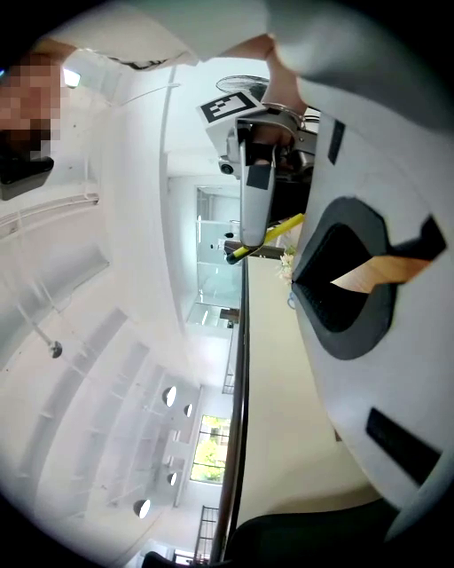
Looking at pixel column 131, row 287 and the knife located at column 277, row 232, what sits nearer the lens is the knife located at column 277, row 232.
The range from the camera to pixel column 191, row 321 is 3.8 meters.
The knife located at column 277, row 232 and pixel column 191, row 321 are 4.1 meters apart.
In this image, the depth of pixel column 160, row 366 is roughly 4.1 meters.
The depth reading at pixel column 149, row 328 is 3.1 meters.
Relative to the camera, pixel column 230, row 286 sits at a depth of 4.3 meters.
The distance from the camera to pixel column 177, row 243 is 3.6 meters.
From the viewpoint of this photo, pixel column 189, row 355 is 3.9 meters away.
